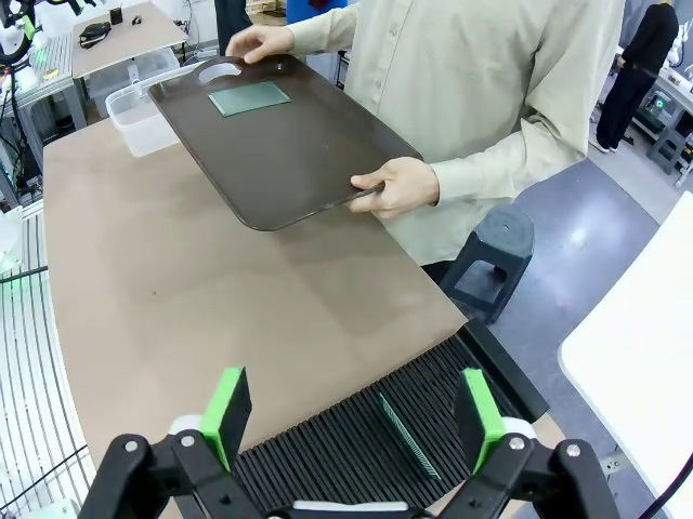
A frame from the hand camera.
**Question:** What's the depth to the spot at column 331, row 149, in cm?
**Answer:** 53.5 centimetres

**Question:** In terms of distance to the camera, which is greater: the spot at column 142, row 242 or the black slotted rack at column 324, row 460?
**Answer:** the spot at column 142, row 242

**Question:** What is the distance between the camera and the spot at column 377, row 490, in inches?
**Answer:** 16.5 inches

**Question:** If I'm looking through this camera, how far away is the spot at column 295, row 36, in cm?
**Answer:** 62.6 centimetres

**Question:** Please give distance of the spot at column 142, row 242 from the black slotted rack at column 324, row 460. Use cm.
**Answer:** 47.7 centimetres

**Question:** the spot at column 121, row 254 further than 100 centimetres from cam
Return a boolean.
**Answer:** false

